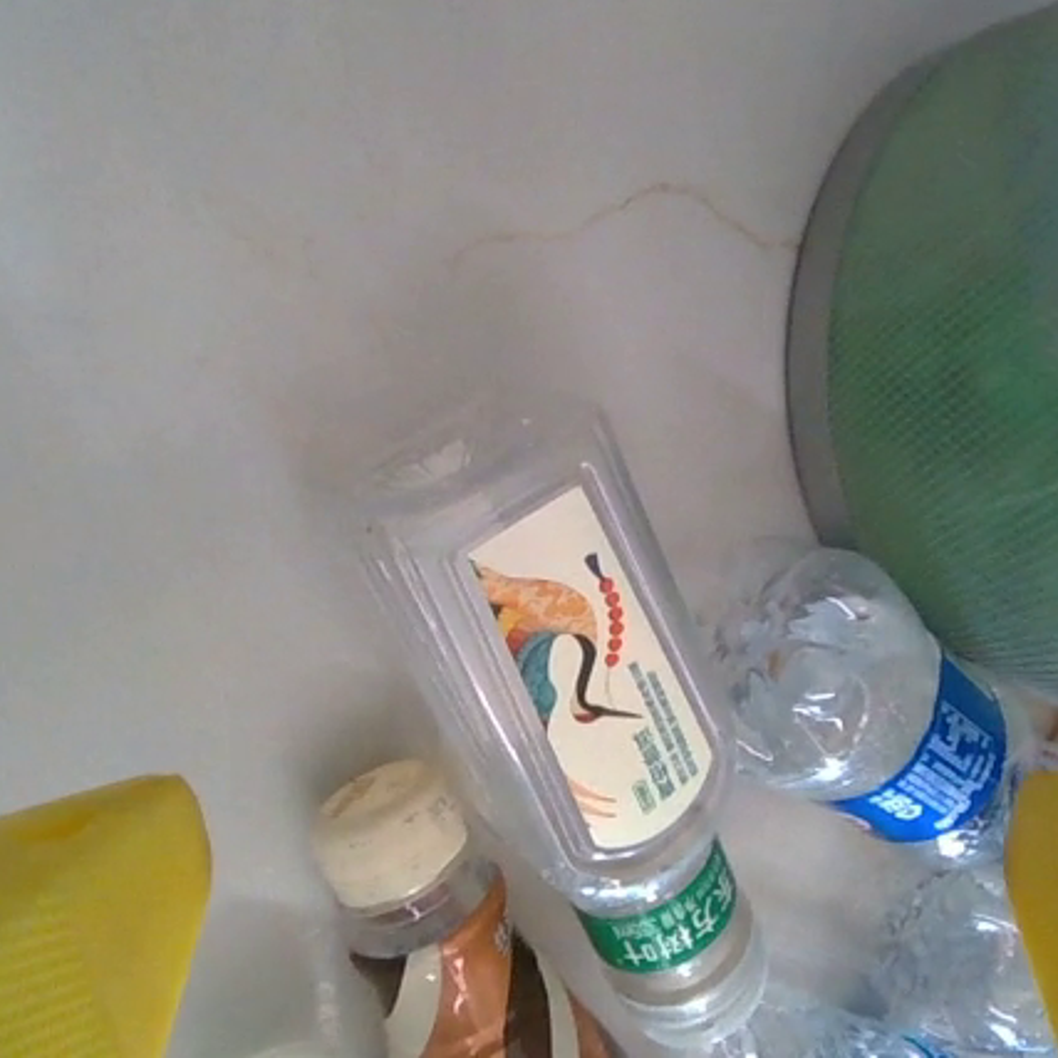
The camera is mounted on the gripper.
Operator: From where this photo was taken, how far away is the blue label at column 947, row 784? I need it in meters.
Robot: 0.249 meters
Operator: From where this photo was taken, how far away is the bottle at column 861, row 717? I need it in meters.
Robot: 0.227 meters
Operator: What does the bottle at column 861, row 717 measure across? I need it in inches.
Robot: 2.0 inches
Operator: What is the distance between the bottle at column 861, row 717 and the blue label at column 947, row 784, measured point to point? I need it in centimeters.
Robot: 4.3 centimeters
